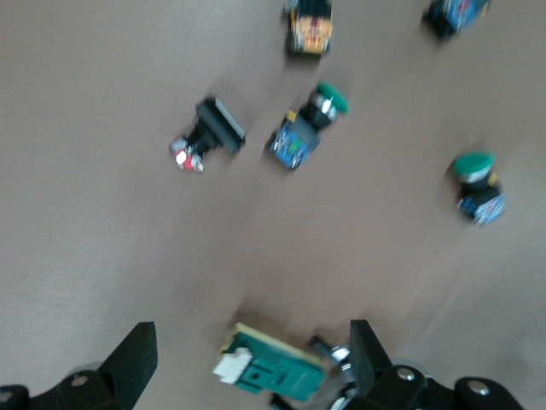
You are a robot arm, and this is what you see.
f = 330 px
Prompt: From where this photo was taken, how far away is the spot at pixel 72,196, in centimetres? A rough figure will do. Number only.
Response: 30

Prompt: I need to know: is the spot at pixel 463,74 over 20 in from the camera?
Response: No.

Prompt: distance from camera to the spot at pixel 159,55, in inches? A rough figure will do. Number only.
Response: 11

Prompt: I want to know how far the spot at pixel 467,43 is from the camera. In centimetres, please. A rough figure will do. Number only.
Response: 33

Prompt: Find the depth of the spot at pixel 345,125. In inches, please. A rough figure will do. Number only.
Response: 13

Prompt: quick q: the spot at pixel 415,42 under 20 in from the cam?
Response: Yes.

